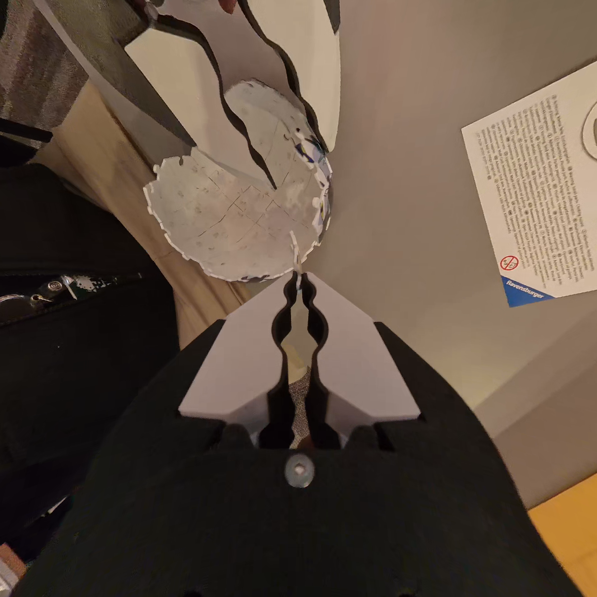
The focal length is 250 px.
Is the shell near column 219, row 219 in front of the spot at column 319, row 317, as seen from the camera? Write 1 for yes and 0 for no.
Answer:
0
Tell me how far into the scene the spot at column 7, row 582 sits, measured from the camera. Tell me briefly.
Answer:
Its depth is about 1064 mm.
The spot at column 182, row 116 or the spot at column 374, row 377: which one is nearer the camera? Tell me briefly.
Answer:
I'd say the spot at column 374, row 377.
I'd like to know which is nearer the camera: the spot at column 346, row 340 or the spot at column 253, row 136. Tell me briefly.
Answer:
Pretty sure it's the spot at column 346, row 340.
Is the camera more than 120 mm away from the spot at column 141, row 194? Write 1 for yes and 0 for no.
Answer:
1
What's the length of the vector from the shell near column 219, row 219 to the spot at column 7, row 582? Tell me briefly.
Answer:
Roughly 1923 mm.
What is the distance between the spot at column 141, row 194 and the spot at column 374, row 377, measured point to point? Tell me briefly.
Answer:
Around 341 mm, point to point.
